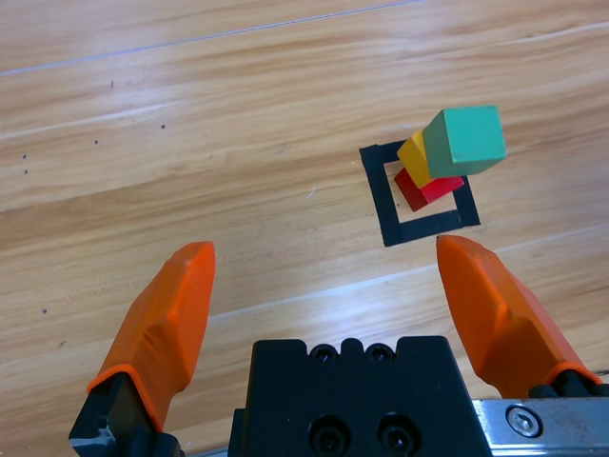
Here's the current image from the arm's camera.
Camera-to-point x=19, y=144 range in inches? roughly 14.4 in
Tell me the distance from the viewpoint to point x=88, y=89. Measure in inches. roughly 14.9 in
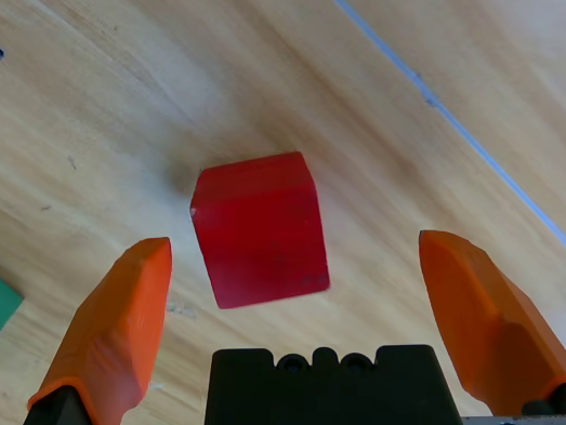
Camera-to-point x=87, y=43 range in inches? roughly 5.7 in
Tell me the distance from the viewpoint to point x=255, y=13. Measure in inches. roughly 5.8 in
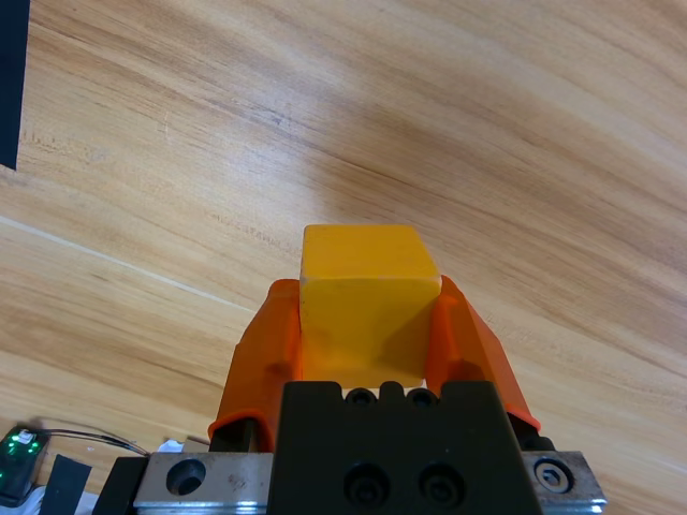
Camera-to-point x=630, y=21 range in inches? roughly 6.4 in
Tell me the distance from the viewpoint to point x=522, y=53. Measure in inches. roughly 6.7 in
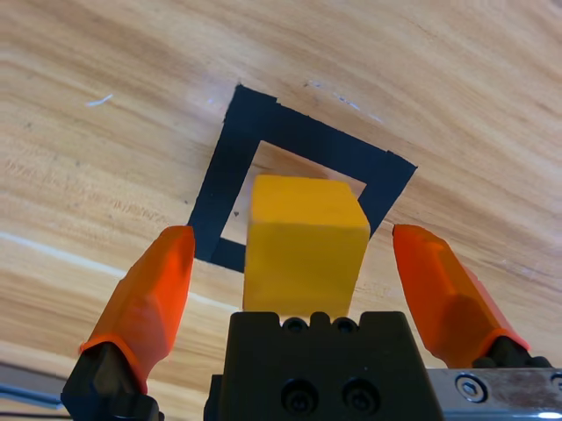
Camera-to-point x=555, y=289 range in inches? roughly 8.9 in
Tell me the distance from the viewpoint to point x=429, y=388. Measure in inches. roughly 2.6 in
